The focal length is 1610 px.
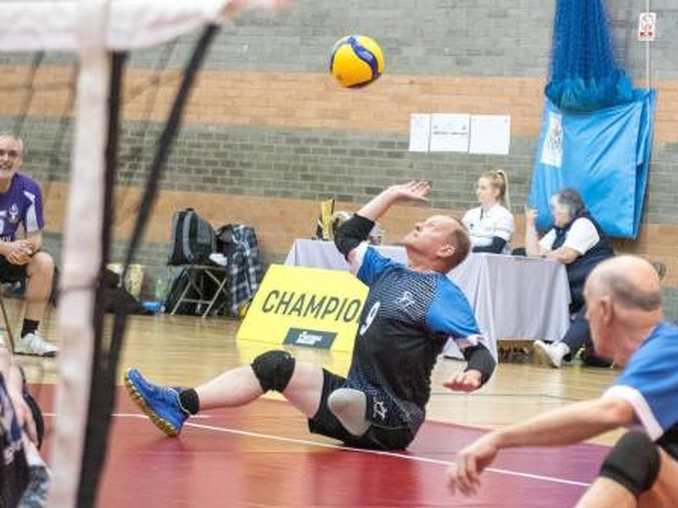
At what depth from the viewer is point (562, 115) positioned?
1648cm

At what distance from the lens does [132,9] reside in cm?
346

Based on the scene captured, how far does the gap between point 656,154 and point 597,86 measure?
90 centimetres

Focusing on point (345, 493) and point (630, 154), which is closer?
point (345, 493)

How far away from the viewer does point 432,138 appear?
17499mm

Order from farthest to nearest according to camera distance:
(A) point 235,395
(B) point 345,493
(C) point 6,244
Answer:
(C) point 6,244 → (A) point 235,395 → (B) point 345,493

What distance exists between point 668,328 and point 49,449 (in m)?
2.74

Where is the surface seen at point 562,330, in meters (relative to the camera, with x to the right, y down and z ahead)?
(2.04, 0.70, 14.68)

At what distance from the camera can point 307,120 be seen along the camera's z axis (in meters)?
18.4

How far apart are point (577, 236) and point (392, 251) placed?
2.00 m

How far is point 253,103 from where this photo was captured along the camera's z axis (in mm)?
18907

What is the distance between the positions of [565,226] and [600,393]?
372 cm

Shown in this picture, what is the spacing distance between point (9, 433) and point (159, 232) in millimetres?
15522

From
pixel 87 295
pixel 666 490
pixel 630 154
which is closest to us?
pixel 87 295

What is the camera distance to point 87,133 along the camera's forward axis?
3.31 metres

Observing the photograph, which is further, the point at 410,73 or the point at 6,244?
the point at 410,73

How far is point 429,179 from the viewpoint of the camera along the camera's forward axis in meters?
17.5

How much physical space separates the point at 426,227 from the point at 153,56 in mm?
11956

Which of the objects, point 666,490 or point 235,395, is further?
point 235,395

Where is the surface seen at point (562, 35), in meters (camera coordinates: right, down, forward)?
(2.24, -2.20, 16.15)

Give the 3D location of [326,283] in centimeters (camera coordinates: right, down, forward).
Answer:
(-11, 26, 1429)

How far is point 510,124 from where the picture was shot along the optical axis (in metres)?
16.9

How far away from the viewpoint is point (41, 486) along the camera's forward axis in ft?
14.0
